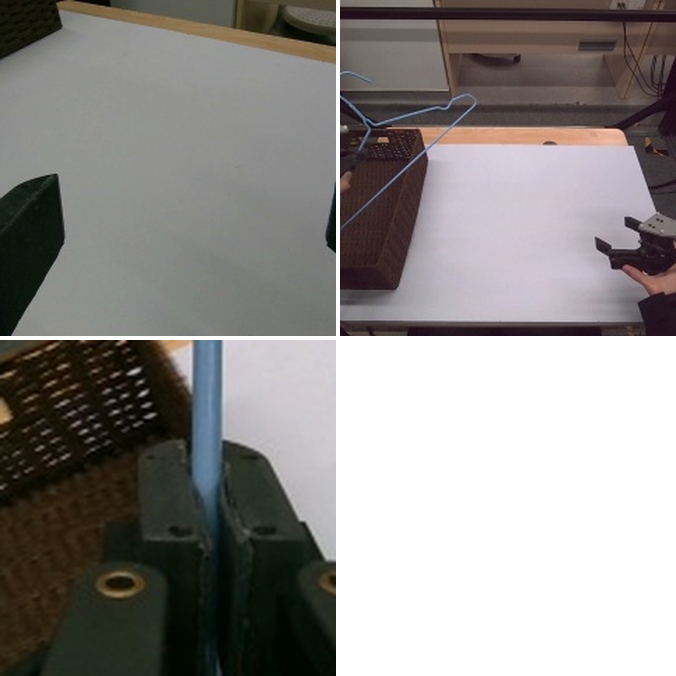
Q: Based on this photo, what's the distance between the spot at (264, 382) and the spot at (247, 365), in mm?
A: About 20 millimetres, straight-line.
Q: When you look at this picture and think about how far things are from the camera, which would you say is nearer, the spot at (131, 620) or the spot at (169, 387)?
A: Closer: the spot at (131, 620)
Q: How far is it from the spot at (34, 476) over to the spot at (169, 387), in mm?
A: Somewhere around 136 millimetres.
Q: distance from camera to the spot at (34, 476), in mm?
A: About 404 millimetres from the camera.
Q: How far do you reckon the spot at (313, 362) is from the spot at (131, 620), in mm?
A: roughly 396 millimetres
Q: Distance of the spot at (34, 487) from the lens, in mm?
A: About 411 millimetres from the camera.
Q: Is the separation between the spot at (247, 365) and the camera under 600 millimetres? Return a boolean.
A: true
